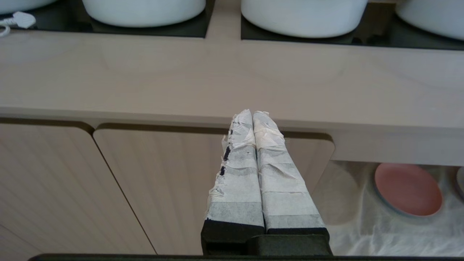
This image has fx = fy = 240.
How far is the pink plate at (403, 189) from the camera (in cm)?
74.6
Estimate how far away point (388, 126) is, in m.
0.33
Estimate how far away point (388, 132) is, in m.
0.34
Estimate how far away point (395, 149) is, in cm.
36.3
